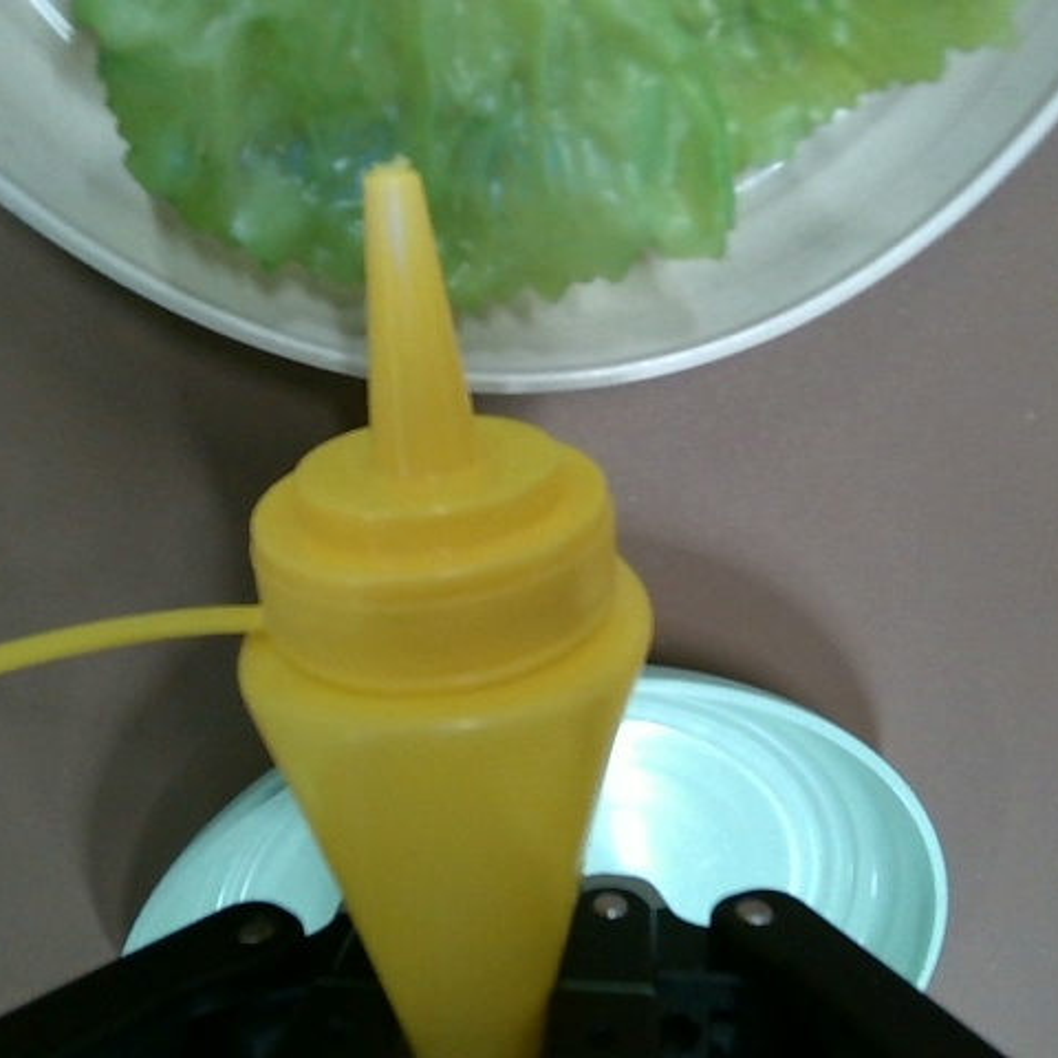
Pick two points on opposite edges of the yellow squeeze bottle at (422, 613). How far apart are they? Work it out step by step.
Physical size ≈ 4.6 cm
Endpoints: (255, 568), (638, 671)
Size in the image = sqrt((638 - 255)^2 + (671 - 568)^2) = 397 px
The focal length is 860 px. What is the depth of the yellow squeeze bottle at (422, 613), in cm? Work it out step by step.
Depth = focal length * physical size / size in the image = 860 * 4.6 / 397 = 10.0 cm
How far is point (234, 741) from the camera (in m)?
0.184
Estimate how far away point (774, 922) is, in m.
0.111
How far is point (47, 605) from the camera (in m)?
0.164
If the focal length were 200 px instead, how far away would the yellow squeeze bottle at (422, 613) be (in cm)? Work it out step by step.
Depth = focal length * physical size / size in the image = 200 * 4.6 / 397 = 2.3 cm
